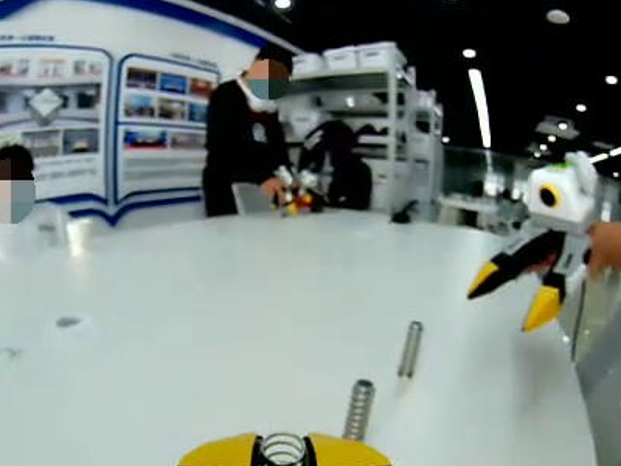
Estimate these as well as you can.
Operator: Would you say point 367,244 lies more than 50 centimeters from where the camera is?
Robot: yes
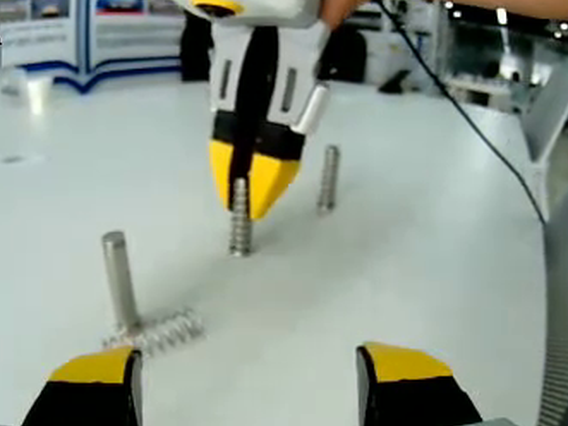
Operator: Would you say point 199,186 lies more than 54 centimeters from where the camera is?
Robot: no
